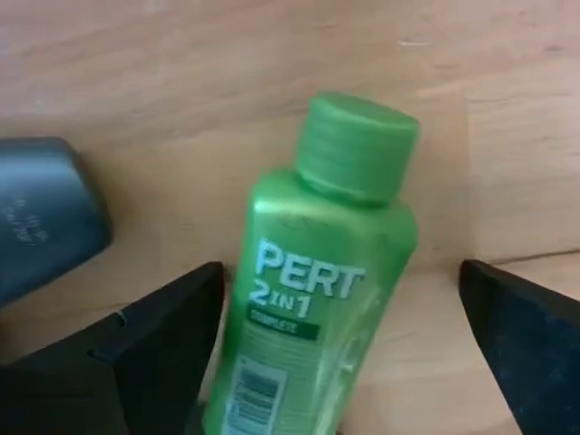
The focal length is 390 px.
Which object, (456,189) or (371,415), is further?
(371,415)

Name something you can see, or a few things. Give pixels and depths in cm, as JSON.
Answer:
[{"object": "green PERT bottle", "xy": [317, 290], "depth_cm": 8.2}, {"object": "grey bottle", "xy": [3, 224], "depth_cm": 8.7}]

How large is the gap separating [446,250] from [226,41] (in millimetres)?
74

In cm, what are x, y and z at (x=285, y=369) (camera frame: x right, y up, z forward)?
(-0.1, -3.4, 8.9)

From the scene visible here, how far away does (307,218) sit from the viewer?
7.7 centimetres

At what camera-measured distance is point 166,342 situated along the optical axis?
7.4 centimetres

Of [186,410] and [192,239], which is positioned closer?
[186,410]

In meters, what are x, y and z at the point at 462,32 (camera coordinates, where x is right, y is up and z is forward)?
(0.036, 0.039, 0.079)

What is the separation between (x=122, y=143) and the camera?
9.6cm

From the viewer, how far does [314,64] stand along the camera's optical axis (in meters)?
0.085

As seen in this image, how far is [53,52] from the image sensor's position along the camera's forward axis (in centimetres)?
8.8

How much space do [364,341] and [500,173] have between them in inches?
2.05

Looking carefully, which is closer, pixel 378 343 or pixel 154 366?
pixel 154 366

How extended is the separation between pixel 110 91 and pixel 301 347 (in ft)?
0.235

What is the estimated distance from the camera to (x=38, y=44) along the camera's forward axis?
3.46 inches

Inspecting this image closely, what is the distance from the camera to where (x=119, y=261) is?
0.112 meters

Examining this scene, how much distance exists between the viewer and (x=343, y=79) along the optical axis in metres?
0.086
